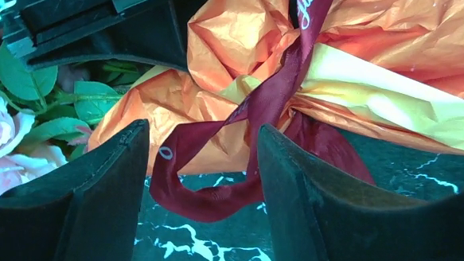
Does the left side of the frame lie nearer to the green leaf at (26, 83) than the right side does? -> Yes
Which side of the frame should the arm head for if it wants to touch the orange wrapping paper at (439, 17): right or left? -> Right
If I nudge the green leaf horizontally to increase its separation from the gripper, does it move right or left? -> Left
Which way should the orange wrapping paper at (439, 17) slide to get closer to the centre of the photo, right or left? -> Left
